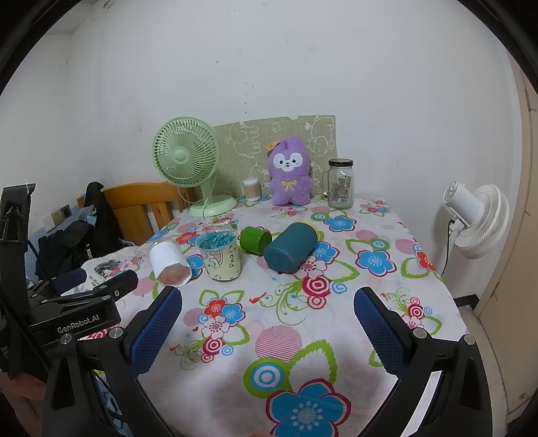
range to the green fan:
51.5cm.
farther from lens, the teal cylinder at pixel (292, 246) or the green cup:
The green cup.
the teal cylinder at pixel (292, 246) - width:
6.2cm.
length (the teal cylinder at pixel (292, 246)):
11.0cm.
